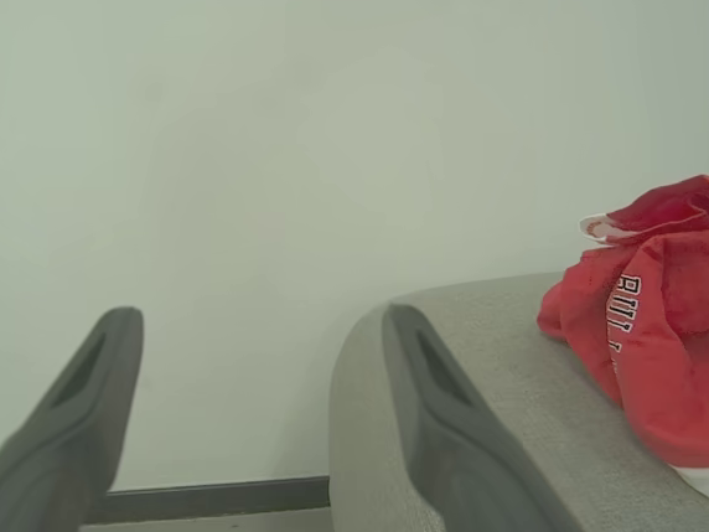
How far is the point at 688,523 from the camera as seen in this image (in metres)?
0.299

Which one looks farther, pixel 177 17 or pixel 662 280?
pixel 177 17

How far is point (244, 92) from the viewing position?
591 mm

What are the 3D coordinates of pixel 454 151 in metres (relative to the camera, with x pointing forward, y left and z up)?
(0.632, -0.100, 0.114)

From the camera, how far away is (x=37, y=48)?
0.556 m

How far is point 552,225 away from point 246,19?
0.375m

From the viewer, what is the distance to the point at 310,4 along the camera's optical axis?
571 mm

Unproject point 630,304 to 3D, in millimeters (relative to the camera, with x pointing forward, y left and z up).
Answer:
(347, -151, -22)

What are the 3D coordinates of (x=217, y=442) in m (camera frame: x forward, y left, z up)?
(0.726, 0.169, -0.219)

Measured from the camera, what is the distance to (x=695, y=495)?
1.030 feet

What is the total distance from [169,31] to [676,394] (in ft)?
1.655

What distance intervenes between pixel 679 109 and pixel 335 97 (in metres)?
0.341

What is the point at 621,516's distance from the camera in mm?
307

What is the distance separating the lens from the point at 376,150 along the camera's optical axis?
623mm

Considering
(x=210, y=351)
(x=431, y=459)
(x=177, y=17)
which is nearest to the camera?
(x=431, y=459)

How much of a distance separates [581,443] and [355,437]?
18.3 centimetres

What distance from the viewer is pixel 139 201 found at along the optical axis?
61.4 centimetres

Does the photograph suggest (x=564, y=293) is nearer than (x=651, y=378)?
No

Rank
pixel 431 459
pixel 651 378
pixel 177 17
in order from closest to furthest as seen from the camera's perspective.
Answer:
1. pixel 431 459
2. pixel 651 378
3. pixel 177 17

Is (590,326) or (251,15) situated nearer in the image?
(590,326)

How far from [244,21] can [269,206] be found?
177mm

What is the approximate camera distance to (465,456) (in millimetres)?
82

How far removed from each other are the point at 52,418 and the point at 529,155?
61.6cm
